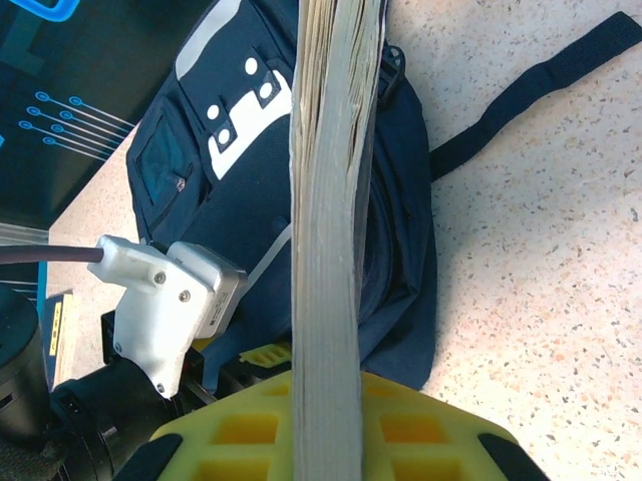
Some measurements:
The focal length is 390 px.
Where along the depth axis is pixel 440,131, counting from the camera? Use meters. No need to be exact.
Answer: 0.30
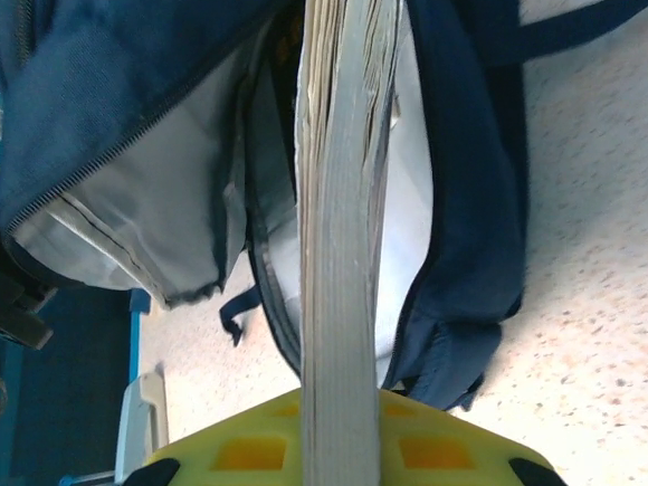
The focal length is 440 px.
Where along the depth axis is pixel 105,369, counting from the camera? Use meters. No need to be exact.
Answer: 0.82
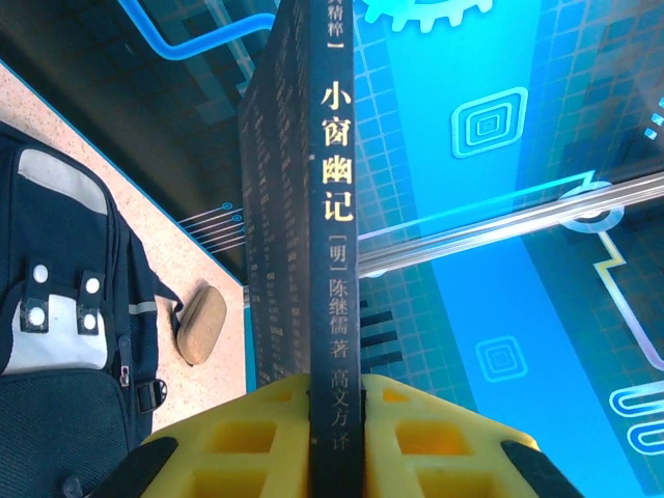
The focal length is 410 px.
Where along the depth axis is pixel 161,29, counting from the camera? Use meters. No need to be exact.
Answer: 0.44
